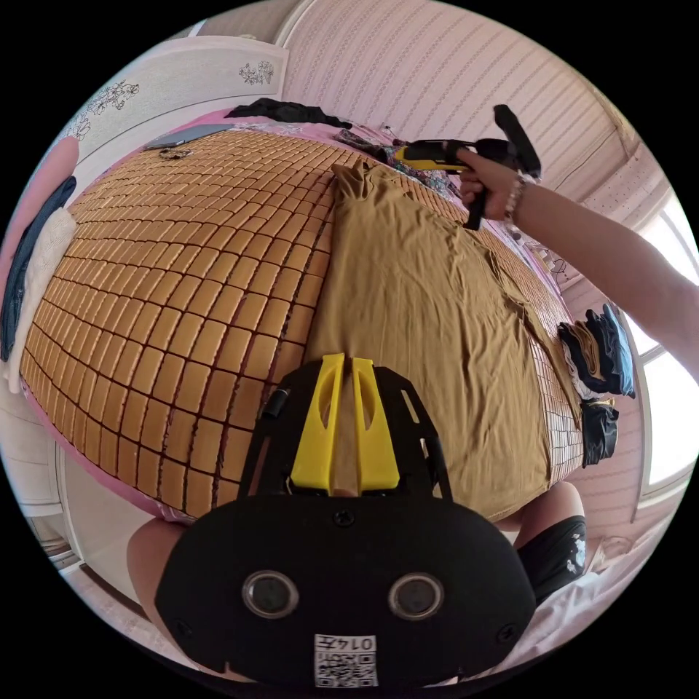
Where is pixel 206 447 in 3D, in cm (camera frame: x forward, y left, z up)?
(12.1, 10.9, -6.8)

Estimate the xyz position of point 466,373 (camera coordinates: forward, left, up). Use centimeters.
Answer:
(23.9, -14.5, -2.2)

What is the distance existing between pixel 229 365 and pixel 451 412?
226mm

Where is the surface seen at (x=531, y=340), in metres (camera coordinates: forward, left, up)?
(0.381, -0.429, 0.037)

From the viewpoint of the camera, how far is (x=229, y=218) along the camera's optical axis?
20.3cm

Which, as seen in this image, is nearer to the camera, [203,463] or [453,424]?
[203,463]

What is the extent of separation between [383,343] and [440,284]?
0.170 meters

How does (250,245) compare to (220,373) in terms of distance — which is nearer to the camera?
(220,373)

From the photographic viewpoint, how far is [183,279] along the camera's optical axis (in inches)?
6.08

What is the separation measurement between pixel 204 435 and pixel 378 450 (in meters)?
0.134

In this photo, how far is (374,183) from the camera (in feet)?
1.096

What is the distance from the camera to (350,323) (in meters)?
0.199

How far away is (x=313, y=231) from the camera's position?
0.779ft

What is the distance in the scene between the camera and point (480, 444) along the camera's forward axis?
0.682 ft

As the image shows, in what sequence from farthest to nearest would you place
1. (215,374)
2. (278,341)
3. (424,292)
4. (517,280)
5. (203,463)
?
(517,280) > (424,292) > (278,341) > (215,374) > (203,463)

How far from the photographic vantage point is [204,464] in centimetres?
11.5

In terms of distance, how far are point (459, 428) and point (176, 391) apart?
27.8 cm

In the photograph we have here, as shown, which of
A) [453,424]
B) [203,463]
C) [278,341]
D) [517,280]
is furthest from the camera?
[517,280]

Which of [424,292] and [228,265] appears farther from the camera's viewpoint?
[424,292]

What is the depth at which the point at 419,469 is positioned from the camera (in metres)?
0.063

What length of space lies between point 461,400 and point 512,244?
100.6 cm

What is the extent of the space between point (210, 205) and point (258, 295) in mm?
193

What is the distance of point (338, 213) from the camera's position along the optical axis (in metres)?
0.260
